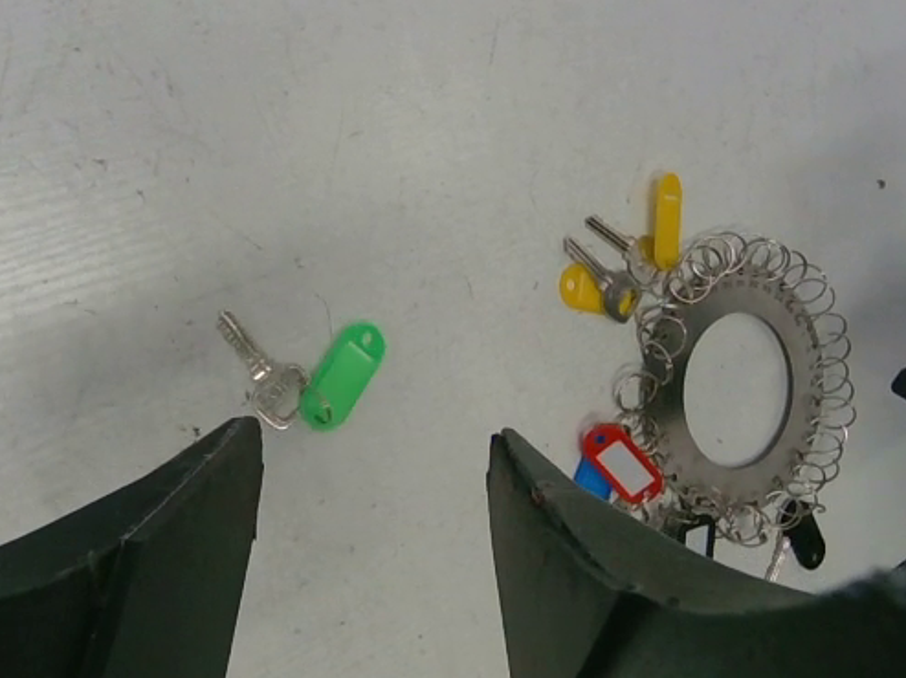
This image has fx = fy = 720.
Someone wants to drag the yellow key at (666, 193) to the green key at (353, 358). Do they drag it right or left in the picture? left
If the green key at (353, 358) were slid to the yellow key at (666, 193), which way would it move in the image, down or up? up
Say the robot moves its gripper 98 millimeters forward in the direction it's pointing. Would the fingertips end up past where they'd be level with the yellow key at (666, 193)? no
